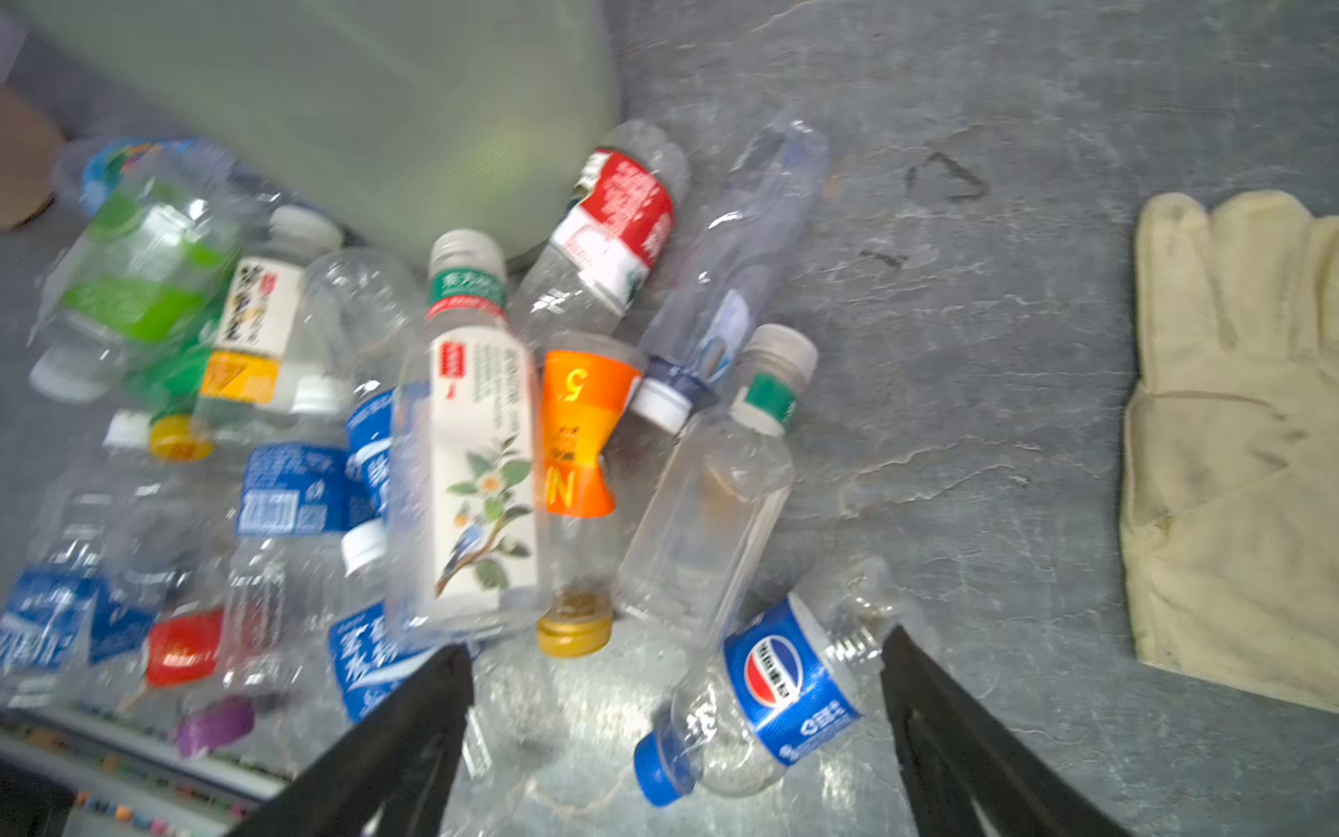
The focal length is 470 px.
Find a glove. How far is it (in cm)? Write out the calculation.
Location: (1229, 495)
Edges: (1229, 200), (1229, 685)
Size in pixels = 685 - 200 = 485 px
Actual size ≈ 24.0 cm
Depth = focal length * actual size / size in pixels = 470 * 24.0 / 485 = 23.3 cm
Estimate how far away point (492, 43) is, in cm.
20.5
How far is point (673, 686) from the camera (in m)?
0.268
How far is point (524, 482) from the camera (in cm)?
21.5
